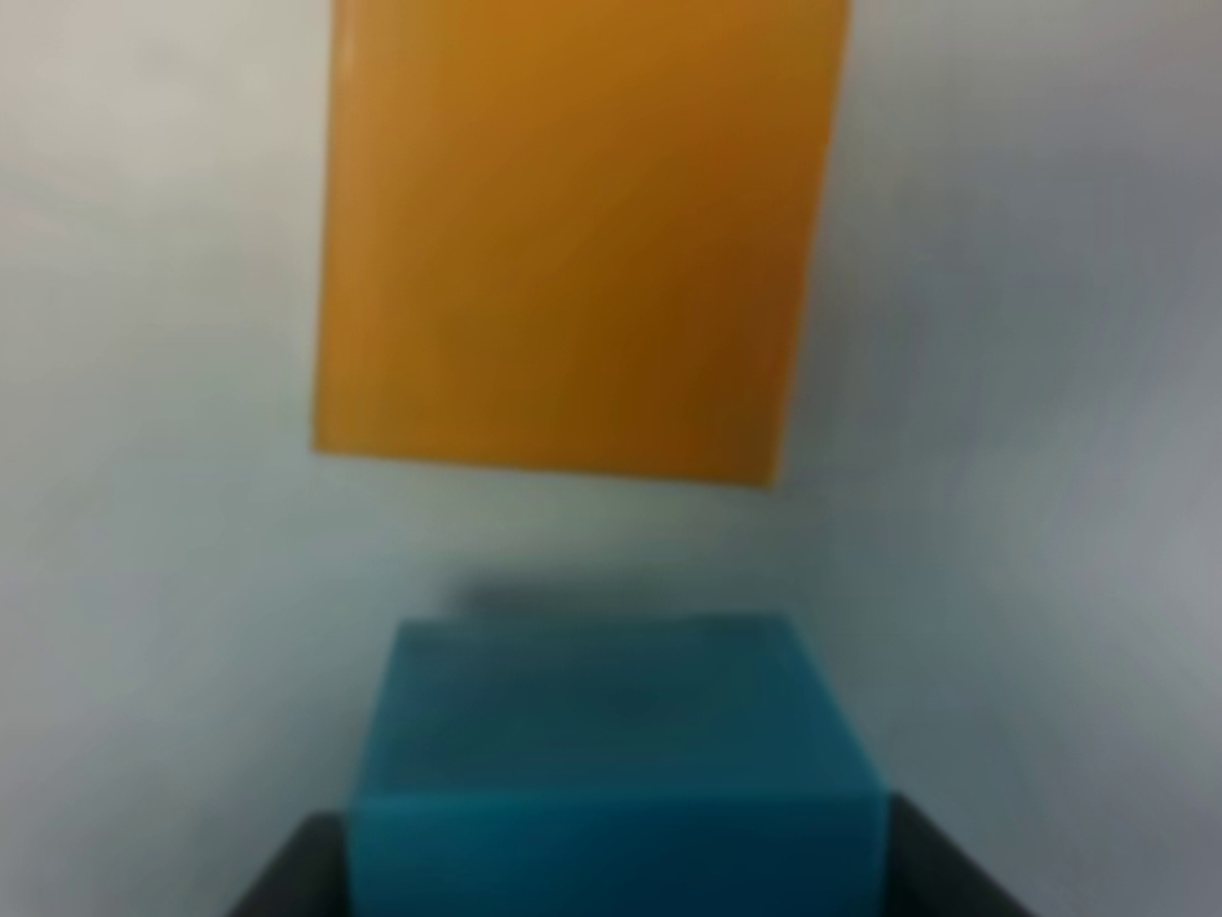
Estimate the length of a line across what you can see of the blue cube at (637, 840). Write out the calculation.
True size ≈ 3.9 cm
Opposite edges: (350, 840), (884, 840)
Size in pixels = 884 - 350 = 534 px
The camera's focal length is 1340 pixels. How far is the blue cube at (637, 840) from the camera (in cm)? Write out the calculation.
Distance = focal length × true size / size in pixels = 1340 × 3.9 / 534 = 9.8 cm
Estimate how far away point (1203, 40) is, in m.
0.146
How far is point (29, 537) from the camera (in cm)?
14.9
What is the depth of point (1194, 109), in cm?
14.8
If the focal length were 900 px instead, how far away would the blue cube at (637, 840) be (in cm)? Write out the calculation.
Distance = focal length × true size / size in pixels = 900 × 3.9 / 534 = 6.6 cm
